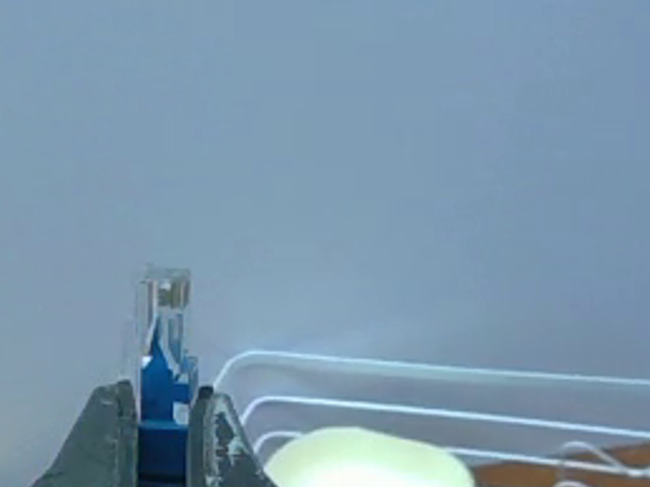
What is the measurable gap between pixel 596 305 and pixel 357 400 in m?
0.173

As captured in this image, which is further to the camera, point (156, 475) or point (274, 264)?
point (274, 264)

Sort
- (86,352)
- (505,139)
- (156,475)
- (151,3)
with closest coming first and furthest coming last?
(156,475)
(151,3)
(505,139)
(86,352)

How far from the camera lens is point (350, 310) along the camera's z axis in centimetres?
68.4

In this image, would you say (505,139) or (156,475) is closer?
(156,475)

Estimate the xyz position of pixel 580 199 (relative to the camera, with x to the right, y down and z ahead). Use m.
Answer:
(0.159, -0.027, 0.659)

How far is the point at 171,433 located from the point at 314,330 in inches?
22.08

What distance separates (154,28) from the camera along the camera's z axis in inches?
23.21

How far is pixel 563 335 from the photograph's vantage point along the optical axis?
70.3 centimetres

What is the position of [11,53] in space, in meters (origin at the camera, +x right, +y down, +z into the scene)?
(-0.191, -0.116, 0.589)

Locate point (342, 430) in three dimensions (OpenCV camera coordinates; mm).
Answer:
(11, 130, 692)

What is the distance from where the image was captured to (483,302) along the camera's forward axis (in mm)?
688

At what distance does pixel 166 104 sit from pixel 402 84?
14.4 cm

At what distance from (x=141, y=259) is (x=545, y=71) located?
278mm

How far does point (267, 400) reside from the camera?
2.312 ft

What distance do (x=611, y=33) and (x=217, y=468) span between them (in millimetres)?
550

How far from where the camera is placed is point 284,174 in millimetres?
636

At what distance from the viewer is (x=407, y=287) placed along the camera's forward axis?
26.72 inches

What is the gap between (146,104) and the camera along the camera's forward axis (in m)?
0.609

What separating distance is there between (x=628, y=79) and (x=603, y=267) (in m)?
0.126

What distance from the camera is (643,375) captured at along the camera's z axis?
2.368 feet

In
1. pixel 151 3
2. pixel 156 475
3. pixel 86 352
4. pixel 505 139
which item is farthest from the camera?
pixel 86 352
